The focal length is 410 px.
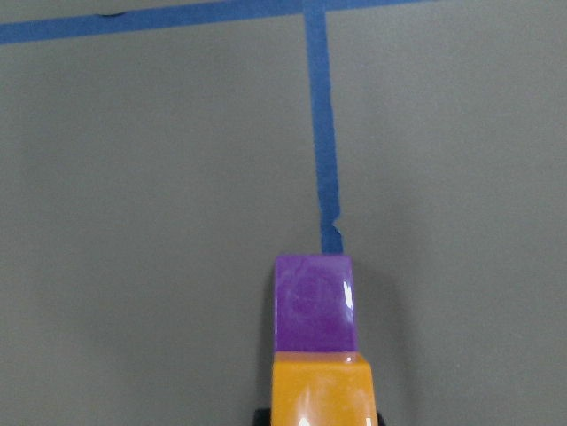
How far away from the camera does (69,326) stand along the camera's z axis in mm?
192

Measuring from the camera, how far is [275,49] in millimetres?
194

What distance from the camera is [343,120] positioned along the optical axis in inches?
7.53

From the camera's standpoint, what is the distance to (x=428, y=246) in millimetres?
187

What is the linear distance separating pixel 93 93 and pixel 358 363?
169 millimetres

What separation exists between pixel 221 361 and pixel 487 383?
0.120 metres

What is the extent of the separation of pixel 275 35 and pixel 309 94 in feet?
0.109

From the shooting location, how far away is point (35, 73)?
19.8cm

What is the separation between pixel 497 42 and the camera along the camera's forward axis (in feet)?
0.622

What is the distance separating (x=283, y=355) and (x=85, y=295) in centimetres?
10.4

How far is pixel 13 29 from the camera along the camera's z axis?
19.9 cm

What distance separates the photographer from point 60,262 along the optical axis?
0.194m

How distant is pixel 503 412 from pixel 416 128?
0.133m

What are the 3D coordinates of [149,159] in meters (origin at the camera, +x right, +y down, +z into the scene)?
(-0.064, -0.025, 0.194)

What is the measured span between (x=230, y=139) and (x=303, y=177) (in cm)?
3.9

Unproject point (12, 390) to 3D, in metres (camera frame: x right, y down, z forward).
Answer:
(-0.128, 0.084, 0.192)

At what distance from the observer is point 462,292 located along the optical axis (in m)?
0.185

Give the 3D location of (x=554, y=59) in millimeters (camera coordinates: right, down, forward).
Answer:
(124, -70, 188)
